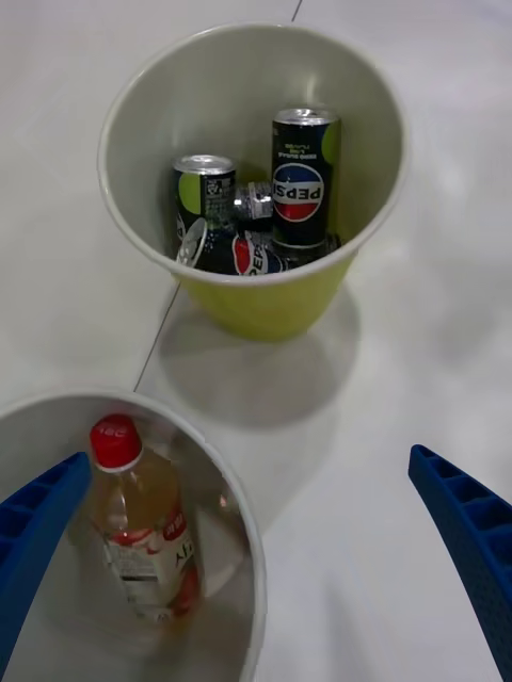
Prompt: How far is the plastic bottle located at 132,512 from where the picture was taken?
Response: 28.4 centimetres.

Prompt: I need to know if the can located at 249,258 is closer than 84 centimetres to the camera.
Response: Yes.

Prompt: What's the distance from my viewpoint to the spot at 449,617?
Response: 38.9 centimetres.

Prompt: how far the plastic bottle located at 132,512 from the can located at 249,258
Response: 21.6 centimetres.

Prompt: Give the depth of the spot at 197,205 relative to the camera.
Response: 35.6 centimetres.

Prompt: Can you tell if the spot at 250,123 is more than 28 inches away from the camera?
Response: No.

